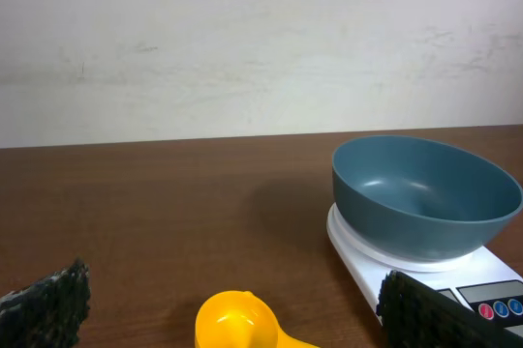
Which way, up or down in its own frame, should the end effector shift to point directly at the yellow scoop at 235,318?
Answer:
down
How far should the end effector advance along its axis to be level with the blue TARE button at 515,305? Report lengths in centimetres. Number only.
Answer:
12.4
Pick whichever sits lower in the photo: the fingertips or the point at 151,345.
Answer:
The point at 151,345.
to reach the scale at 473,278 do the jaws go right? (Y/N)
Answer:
Y.
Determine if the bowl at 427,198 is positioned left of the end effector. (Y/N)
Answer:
N.
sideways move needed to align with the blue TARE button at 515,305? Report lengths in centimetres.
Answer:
right by 24.1
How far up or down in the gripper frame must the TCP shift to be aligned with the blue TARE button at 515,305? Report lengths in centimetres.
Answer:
down by 15.1
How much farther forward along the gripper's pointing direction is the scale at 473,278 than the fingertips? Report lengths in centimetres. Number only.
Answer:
15.0
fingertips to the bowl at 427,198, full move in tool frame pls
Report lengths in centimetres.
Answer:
right by 22.2, down by 11.6, forward by 24.9
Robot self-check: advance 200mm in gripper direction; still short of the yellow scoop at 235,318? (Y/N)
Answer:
N.
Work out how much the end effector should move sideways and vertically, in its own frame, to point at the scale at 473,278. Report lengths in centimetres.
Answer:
right by 22.0, down by 14.6
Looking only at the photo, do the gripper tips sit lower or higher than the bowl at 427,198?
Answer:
Lower.
